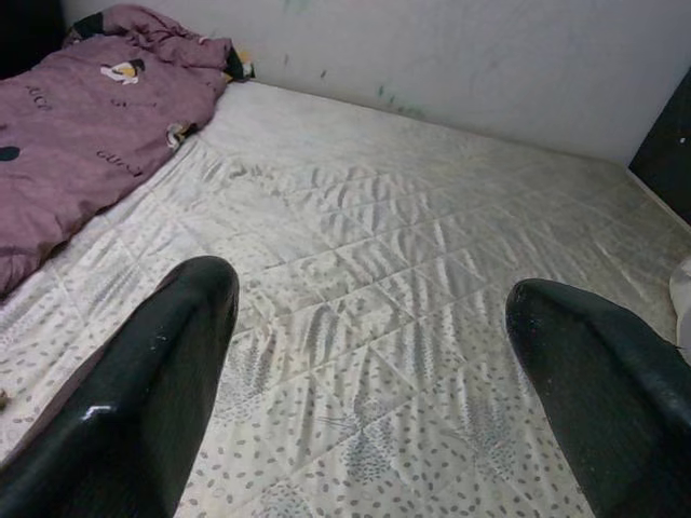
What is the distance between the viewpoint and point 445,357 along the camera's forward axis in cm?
59.9

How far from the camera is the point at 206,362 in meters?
0.082

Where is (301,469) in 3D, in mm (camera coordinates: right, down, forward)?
(-45, 213, 439)

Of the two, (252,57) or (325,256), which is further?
(252,57)

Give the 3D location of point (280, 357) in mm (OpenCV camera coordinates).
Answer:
(-83, 123, 544)

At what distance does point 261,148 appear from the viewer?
982 millimetres

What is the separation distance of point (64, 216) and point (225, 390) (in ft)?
1.229

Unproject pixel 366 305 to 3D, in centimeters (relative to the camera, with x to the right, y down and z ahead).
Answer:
(2.9, 7.0, 65.0)

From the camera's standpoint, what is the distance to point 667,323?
0.772m

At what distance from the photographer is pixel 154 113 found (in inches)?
37.10

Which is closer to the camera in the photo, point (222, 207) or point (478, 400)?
point (478, 400)

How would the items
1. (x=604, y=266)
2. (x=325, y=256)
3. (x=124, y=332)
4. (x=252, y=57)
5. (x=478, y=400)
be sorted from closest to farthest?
(x=124, y=332), (x=478, y=400), (x=325, y=256), (x=604, y=266), (x=252, y=57)

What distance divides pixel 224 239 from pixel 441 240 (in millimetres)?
397

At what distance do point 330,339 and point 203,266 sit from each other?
50.2 centimetres

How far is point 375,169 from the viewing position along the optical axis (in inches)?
39.83

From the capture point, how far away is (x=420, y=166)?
107.5 cm

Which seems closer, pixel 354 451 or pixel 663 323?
pixel 354 451

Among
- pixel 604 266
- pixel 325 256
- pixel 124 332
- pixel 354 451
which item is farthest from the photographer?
pixel 604 266

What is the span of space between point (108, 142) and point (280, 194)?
336mm

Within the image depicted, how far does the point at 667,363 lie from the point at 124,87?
3.841ft

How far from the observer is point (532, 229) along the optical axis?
3.096ft

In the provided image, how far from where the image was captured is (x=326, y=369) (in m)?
0.542

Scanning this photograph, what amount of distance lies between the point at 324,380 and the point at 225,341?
0.453m
